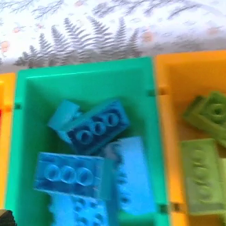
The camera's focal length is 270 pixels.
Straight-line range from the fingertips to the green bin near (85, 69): 165 millimeters.
